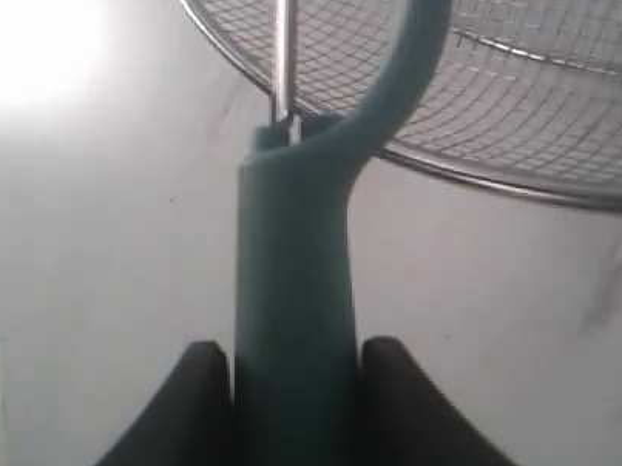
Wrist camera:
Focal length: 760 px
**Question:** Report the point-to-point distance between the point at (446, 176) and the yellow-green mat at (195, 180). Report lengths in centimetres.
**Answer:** I can't answer that: there isn't a yellow-green mat in the photo.

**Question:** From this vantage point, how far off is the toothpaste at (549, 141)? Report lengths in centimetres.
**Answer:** The camera can't see the toothpaste from here.

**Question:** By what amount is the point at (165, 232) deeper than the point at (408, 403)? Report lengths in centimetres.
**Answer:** The point at (165, 232) is 26.4 centimeters farther back.

